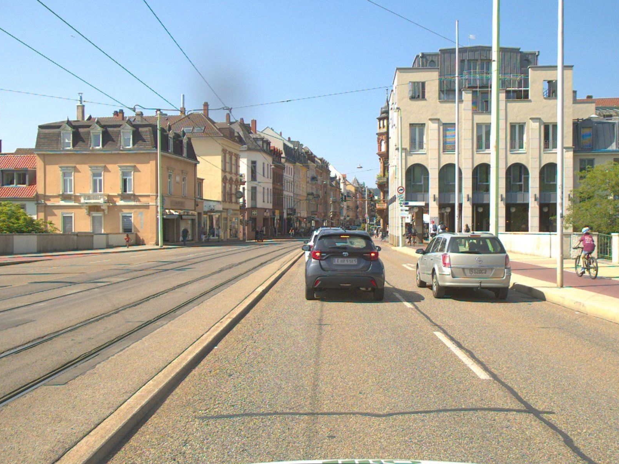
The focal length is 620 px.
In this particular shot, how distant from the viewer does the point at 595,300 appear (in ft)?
39.4

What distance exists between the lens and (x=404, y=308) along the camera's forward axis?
1198 centimetres

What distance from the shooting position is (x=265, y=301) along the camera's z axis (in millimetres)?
13333

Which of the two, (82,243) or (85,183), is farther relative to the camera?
(85,183)

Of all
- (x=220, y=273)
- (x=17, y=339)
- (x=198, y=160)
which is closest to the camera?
(x=17, y=339)

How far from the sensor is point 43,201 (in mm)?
58217

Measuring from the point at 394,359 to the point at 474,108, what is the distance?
5112 centimetres

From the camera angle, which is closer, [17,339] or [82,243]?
[17,339]

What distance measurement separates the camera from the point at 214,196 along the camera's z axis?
250 ft

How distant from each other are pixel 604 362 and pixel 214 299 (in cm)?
795

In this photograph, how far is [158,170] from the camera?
172 ft

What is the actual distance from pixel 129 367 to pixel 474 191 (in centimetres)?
4992

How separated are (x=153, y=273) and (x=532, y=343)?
15.4 m

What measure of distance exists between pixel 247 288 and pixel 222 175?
62279 mm

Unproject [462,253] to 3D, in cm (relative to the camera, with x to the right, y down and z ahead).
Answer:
(329, 43, 1326)

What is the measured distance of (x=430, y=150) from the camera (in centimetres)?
5329

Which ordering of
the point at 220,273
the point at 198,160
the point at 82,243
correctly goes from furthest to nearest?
1. the point at 198,160
2. the point at 82,243
3. the point at 220,273

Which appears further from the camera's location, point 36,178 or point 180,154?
point 180,154

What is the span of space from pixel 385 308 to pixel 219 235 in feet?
200

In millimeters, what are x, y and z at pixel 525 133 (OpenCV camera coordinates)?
(18501, -8019, 52735)

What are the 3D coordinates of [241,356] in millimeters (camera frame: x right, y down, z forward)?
(-807, 1415, 7492)

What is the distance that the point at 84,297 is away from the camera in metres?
13.7

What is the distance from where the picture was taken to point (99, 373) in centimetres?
641
